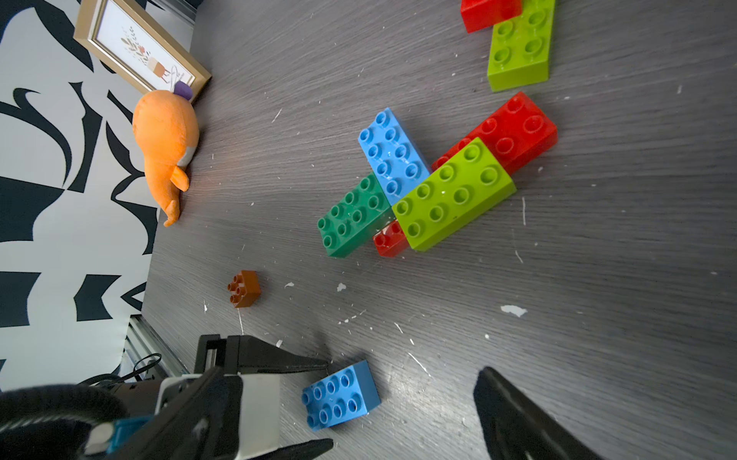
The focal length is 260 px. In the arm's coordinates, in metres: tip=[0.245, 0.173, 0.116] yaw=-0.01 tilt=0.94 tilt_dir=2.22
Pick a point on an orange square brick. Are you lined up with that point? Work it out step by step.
Orange square brick: at (244, 288)
Spot straight below the gripper: (456, 342)
Offset right in the image ≈ -0.239 m
Offset up in the image ≈ 0.035 m
Image right, in the arm's axes = (cos(yaw), sin(yaw)) = (cos(-0.01), sin(-0.01)) = (1.000, -0.010)
Image up, in the arm's axes = (-sin(yaw), cos(yaw)) = (0.010, 1.000)
Move = offset right × image right + offset up × image up = -0.239 × (1.000, -0.010) + 0.035 × (0.010, 1.000) = (-0.239, 0.037) m
Goal = tip + move = (0.245, 0.173) + (-0.239, 0.037) = (0.006, 0.210) m
Length of the move = √((-0.239)² + 0.037²) = 0.242 m
Lined up (within 0.02 m)? 0.242 ≥ 0.02, so no
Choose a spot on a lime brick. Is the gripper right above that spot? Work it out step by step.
Lime brick: at (472, 184)
Spot straight below the gripper: (456, 342)
Offset right in the image ≈ 0.029 m
Offset up in the image ≈ 0.085 m
Image right, in the arm's axes = (cos(yaw), sin(yaw)) = (cos(-0.01), sin(-0.01)) = (1.000, -0.010)
Image up, in the arm's axes = (-sin(yaw), cos(yaw)) = (0.010, 1.000)
Move = offset right × image right + offset up × image up = 0.029 × (1.000, -0.010) + 0.085 × (0.010, 1.000) = (0.030, 0.085) m
Goal = tip + move = (0.245, 0.173) + (0.030, 0.085) = (0.275, 0.258) m
Length of the move = √(0.030² + 0.085²) = 0.090 m
Lined up (within 0.02 m)? 0.090 ≥ 0.02, so no
